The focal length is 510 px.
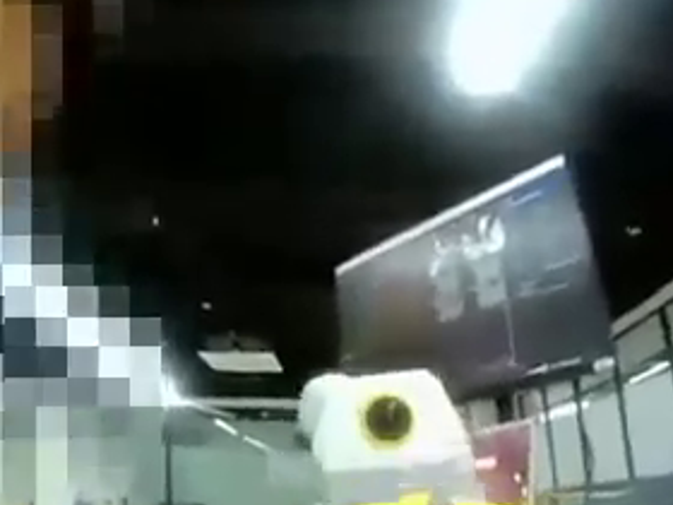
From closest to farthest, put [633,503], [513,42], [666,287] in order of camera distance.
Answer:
1. [513,42]
2. [633,503]
3. [666,287]

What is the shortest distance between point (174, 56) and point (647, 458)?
4.904 meters

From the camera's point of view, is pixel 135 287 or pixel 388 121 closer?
pixel 388 121

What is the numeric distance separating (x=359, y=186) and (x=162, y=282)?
1.806 metres

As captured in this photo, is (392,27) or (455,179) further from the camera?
(455,179)

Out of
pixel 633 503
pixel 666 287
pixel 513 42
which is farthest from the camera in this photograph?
pixel 666 287

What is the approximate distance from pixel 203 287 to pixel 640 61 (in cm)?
317.2

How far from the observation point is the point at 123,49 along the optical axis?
197.9 cm

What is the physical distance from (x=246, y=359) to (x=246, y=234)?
1.993 m

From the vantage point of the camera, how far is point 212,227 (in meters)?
3.100

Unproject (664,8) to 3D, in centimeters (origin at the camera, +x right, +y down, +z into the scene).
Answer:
(125.5, -100.4, 154.9)

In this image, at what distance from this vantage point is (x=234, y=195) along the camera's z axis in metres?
2.845

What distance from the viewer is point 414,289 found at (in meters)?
0.965

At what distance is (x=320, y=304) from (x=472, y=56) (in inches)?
96.15

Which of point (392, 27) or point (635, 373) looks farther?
point (635, 373)

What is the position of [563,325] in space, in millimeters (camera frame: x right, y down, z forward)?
(333, 110, 695)

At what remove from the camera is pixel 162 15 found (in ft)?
6.029

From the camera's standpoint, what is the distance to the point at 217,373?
15.915 feet

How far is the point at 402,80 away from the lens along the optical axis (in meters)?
2.106

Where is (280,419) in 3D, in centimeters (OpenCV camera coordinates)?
(-58.1, 158.3, 469.2)

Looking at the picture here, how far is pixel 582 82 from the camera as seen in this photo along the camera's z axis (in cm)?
197.5

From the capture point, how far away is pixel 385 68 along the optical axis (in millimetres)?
2052

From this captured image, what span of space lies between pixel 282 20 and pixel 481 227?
1.417m
